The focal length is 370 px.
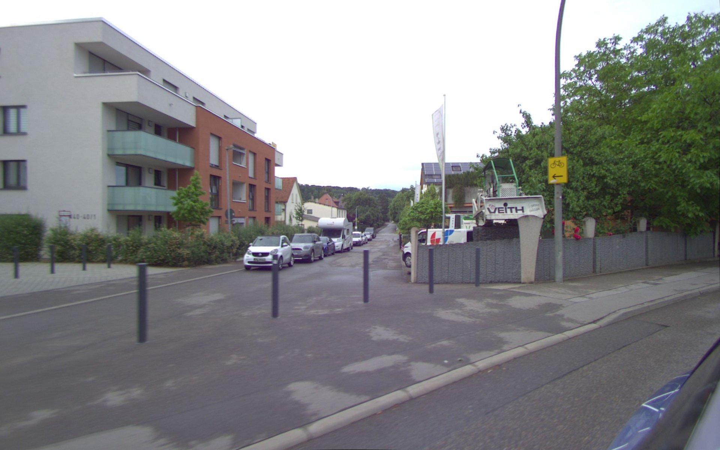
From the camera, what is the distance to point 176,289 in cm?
1014

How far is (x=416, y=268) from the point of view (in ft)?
40.2

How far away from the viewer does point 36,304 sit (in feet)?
25.5

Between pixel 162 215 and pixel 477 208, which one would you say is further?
pixel 162 215

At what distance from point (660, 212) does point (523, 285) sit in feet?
45.2

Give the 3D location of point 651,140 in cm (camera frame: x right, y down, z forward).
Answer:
(1266, -332, 1592)

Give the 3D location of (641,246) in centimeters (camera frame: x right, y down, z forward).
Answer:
(973, 84, 1266)

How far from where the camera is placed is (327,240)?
2750 centimetres

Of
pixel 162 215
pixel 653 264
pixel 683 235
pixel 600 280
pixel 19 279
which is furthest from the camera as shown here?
pixel 162 215

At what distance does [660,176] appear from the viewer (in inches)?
506

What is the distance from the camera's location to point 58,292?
9278 millimetres

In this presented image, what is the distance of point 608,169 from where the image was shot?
1261 centimetres

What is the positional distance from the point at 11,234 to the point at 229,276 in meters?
11.4

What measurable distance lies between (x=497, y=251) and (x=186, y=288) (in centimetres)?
851

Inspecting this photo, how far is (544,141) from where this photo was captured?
13959mm

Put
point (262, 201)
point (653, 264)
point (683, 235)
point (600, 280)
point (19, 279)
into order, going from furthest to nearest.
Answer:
1. point (262, 201)
2. point (683, 235)
3. point (653, 264)
4. point (19, 279)
5. point (600, 280)

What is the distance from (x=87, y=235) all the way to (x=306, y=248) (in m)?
10.1

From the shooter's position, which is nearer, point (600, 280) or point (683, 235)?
point (600, 280)

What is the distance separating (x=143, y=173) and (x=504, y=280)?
21.9 m

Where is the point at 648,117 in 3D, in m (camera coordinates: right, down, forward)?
(11.06, -3.75, 14.01)

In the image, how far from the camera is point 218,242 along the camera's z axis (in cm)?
1792

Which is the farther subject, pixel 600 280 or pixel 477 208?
pixel 477 208

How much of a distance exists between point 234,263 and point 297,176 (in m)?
36.9
